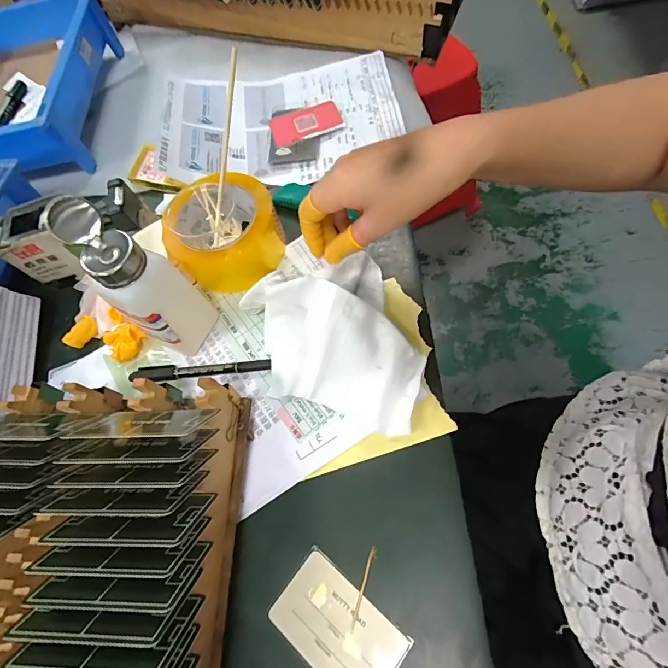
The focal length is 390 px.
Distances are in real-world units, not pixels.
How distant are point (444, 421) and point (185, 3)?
0.683 m

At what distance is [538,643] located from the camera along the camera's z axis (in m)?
0.393

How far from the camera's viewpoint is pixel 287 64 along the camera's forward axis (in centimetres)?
58.0

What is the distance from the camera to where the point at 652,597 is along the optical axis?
28.6cm

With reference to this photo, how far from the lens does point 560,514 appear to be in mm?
356

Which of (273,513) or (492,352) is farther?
(492,352)

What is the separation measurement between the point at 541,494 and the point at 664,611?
11.4 centimetres

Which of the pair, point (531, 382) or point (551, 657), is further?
point (531, 382)

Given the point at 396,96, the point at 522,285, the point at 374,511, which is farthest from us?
the point at 522,285

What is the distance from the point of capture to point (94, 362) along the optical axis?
0.393m

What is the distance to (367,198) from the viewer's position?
0.949 ft

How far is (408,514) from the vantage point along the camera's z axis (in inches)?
11.83

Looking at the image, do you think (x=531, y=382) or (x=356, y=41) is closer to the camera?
(x=356, y=41)

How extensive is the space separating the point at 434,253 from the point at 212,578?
3.681ft

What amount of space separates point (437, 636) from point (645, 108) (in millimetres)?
394

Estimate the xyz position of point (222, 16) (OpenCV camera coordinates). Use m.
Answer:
(-0.162, -0.463, 0.571)

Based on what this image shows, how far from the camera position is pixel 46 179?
51.1 cm

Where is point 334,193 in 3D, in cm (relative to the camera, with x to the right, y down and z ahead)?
(0.0, -10.3, 28.7)

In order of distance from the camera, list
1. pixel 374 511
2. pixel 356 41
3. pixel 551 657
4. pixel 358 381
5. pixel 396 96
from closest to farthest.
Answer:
pixel 374 511
pixel 358 381
pixel 551 657
pixel 396 96
pixel 356 41

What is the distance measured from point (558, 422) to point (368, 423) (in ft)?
0.781

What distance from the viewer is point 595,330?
42.24 inches

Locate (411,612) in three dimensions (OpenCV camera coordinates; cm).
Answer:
(5.3, 19.0, 26.8)

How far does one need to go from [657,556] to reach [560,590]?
0.299 ft
